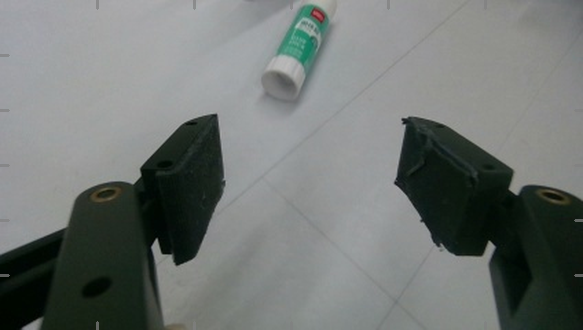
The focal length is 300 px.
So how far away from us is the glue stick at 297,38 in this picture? Roughly 8 inches.
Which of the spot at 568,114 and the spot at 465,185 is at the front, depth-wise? The spot at 465,185 is closest.
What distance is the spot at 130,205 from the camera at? 3 inches or so.
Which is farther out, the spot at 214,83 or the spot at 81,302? Farther: the spot at 214,83
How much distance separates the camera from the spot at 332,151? It's roughly 7 inches from the lens.
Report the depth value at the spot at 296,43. Its depth is about 7 inches.
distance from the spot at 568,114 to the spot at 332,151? roughly 7 inches
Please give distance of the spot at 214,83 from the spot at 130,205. That's roughly 6 inches.
